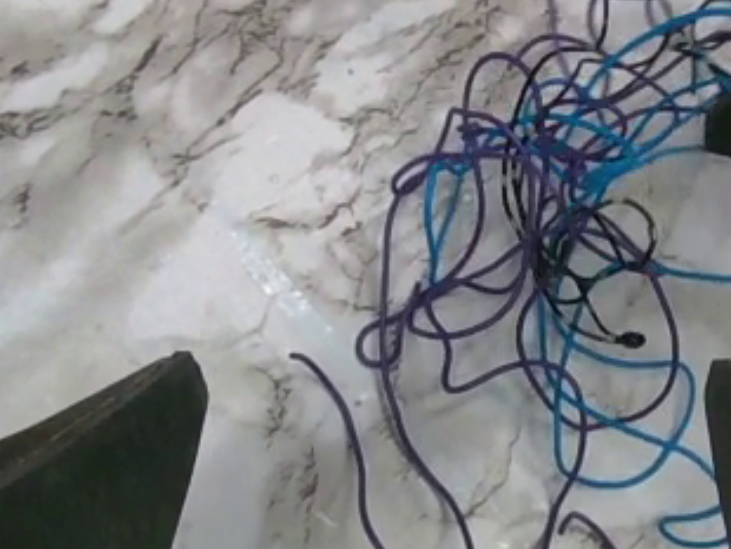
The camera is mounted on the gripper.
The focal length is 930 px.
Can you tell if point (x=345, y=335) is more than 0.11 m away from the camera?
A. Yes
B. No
A
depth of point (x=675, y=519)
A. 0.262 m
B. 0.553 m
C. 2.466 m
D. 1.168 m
A
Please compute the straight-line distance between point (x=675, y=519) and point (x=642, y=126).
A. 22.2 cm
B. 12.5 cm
B
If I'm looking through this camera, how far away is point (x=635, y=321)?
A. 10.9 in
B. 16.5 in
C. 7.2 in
A
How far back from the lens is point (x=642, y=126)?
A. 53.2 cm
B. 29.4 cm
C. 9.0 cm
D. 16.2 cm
B
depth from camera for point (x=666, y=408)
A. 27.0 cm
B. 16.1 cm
A
